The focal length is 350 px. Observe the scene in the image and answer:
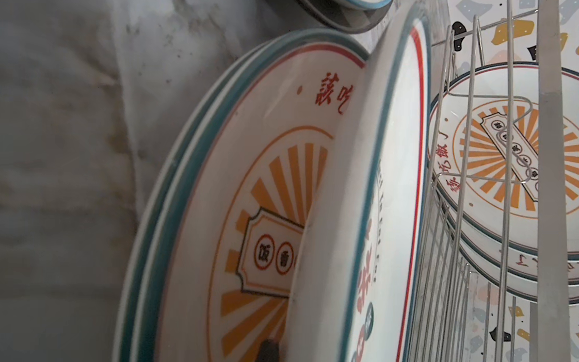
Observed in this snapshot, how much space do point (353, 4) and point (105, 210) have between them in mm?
126

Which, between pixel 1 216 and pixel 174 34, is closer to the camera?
pixel 1 216

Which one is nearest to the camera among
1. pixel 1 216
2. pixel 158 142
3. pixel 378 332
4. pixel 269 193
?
pixel 1 216

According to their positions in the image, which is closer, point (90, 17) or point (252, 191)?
point (90, 17)

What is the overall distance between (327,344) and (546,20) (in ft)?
1.10

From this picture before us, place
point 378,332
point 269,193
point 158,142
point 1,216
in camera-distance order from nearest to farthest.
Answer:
point 1,216 < point 158,142 < point 269,193 < point 378,332

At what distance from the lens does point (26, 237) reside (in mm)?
81

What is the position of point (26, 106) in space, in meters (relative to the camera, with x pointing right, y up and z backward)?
(-0.061, 0.016, -0.080)

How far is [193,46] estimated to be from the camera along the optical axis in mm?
118

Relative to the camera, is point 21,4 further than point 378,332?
No

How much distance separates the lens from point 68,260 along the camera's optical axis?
0.292 ft

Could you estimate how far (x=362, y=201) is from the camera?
0.07 metres

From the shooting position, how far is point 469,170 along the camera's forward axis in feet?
1.00

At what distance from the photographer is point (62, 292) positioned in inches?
3.48

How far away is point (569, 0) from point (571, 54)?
3.32 inches

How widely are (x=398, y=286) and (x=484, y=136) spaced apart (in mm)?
181

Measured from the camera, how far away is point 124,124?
3.90 inches

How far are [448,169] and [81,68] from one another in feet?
0.96

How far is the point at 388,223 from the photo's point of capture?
210mm

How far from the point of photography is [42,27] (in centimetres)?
8.1

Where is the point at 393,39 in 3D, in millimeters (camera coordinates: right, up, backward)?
(30, 38, -97)

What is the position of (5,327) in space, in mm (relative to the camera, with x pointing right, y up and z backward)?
(-64, -31, -79)
